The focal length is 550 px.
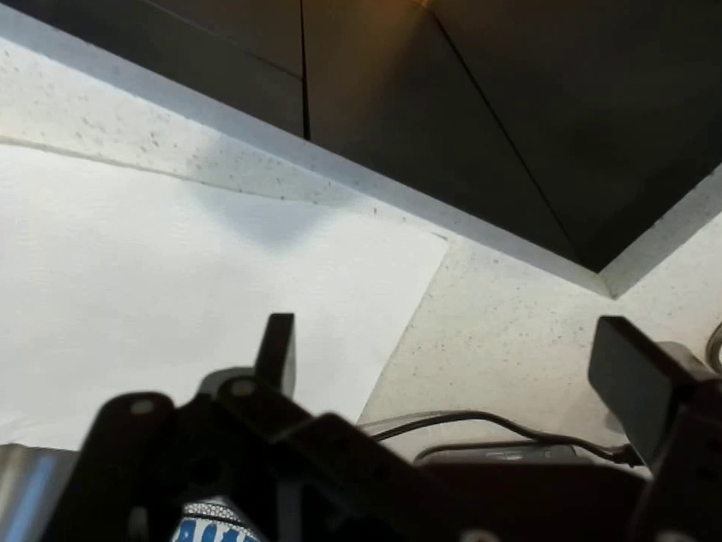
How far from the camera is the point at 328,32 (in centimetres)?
64.8

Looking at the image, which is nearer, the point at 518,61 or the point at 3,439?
the point at 3,439

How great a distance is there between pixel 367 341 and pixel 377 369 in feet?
0.119

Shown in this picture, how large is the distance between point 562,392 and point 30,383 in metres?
0.466

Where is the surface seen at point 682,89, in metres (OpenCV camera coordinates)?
(0.280, -0.158, 0.495)

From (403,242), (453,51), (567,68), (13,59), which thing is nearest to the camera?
(13,59)

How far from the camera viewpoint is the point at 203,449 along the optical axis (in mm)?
111

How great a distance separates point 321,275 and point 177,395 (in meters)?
0.172

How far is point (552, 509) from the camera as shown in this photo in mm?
86

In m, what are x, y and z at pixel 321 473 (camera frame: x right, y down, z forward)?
(-0.006, 0.031, 0.084)

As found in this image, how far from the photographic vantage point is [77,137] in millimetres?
315

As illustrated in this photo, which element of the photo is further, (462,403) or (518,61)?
(518,61)

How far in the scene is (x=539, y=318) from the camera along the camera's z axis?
463mm

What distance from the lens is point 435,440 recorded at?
580 millimetres

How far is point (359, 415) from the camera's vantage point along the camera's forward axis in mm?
533

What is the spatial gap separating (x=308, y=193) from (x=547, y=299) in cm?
21.7

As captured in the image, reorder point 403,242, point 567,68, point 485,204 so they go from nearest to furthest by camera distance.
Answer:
point 403,242, point 485,204, point 567,68

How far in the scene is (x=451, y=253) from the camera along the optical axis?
40.4 centimetres

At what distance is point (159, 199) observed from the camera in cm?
33.9

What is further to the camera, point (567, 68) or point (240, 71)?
point (567, 68)

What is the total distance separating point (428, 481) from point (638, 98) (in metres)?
0.557

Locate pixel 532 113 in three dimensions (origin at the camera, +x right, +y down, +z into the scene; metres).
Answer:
(0.208, -0.192, 0.684)

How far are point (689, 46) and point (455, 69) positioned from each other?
38.5 cm
